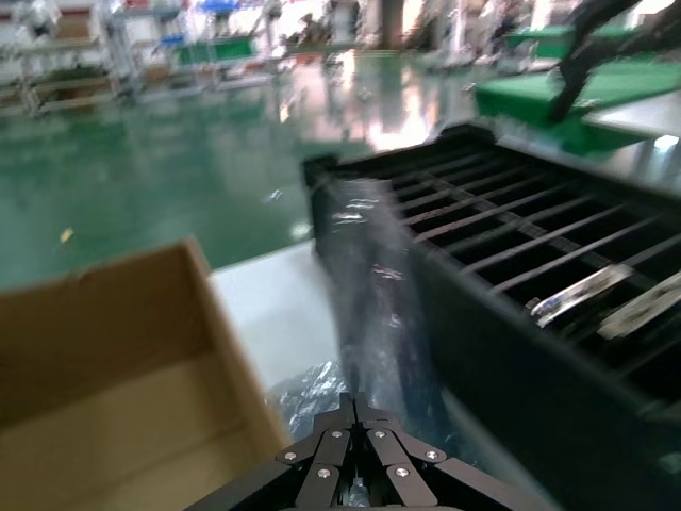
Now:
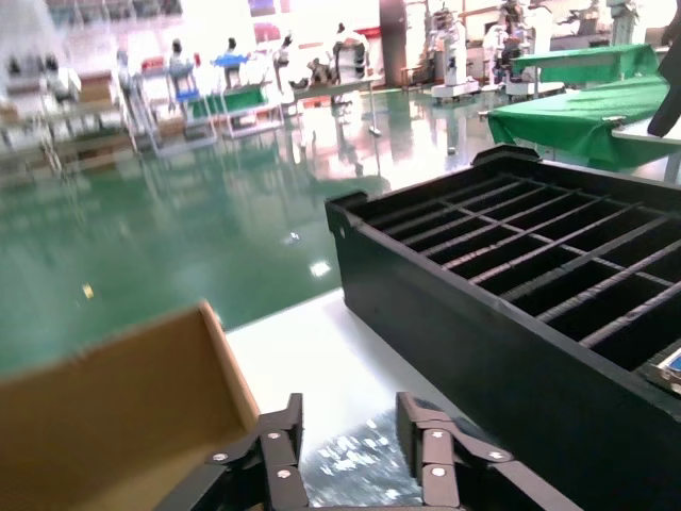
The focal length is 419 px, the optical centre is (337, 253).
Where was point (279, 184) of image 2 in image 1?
[264, 141]
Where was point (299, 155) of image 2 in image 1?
[286, 114]
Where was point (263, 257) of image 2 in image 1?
[243, 213]
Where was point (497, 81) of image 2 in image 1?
[492, 53]
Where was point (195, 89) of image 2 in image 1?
[180, 35]
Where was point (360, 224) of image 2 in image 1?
[325, 185]
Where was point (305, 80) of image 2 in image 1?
[297, 35]
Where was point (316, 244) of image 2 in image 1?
[296, 204]
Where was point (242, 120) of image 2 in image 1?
[229, 72]
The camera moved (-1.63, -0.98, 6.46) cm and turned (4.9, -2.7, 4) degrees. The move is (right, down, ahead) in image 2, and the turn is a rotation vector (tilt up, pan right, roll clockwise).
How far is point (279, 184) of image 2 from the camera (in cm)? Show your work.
Match in image 1: (264, 141)
Lens distortion: small
Without the rotation = (264, 141) rotated by (-4.9, 2.7, -4) degrees = (279, 184)
Disparity in x = 279 − 279 = 0 px, too small to triangulate
Depth ≈ 398.3 cm
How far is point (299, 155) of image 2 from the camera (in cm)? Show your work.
Match in image 1: (286, 114)
Lens distortion: small
Without the rotation = (286, 114) rotated by (-4.9, 2.7, -4) degrees = (299, 156)
Disparity in y = 156 − 155 = 1 px, too small to triangulate
Depth ≈ 477.4 cm
